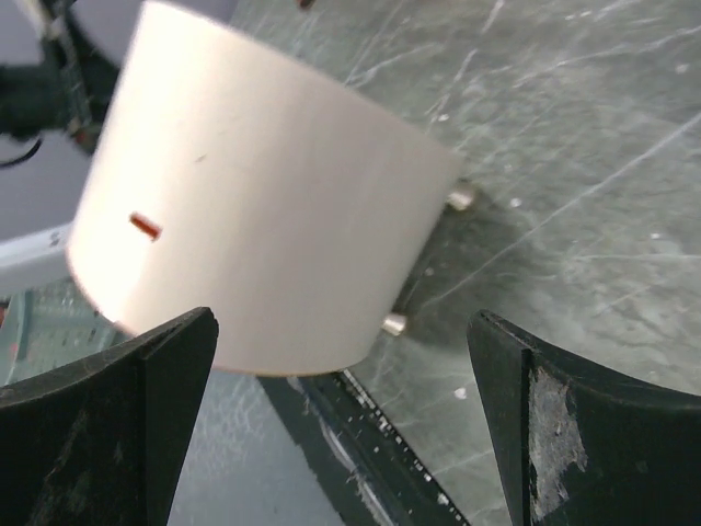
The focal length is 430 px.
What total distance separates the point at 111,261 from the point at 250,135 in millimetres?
106

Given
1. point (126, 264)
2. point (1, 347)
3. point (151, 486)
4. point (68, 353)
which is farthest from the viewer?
point (68, 353)

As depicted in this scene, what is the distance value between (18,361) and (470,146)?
881mm

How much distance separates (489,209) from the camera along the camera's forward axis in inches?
13.91

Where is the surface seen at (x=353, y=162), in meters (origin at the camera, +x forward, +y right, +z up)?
(0.214, -0.003, 0.048)

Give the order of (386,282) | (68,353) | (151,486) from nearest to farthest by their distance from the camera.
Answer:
(151,486) < (386,282) < (68,353)

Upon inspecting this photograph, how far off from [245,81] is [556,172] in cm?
23.5

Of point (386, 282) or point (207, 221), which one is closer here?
point (207, 221)

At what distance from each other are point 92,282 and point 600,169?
0.332 metres

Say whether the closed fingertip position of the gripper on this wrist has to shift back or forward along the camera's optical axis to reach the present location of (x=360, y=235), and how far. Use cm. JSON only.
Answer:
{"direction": "forward", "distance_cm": 8.5}

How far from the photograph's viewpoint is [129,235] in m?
0.222

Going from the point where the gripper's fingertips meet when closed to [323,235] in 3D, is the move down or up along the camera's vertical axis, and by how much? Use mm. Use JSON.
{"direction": "up", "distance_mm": 30}

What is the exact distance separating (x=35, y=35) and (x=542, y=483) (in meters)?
0.802

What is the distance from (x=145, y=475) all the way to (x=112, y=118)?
0.661 feet

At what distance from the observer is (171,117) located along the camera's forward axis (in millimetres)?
204

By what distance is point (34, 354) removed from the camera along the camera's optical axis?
0.799m

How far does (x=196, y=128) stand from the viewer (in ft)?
0.660

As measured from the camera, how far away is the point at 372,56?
0.468 metres

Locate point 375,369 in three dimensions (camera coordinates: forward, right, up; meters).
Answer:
(0.417, 0.016, -0.106)

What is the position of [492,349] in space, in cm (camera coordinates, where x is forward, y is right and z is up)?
(12.2, 3.8, -2.5)

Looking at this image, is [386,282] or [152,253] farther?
[386,282]

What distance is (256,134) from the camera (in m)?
0.199

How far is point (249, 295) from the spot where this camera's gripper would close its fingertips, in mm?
94

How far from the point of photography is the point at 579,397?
7.4cm

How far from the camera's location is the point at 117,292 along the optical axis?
9.06 inches

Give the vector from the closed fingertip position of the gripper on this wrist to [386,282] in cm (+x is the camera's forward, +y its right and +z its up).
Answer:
(11.8, 2.0, 0.3)

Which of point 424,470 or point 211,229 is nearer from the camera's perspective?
point 211,229
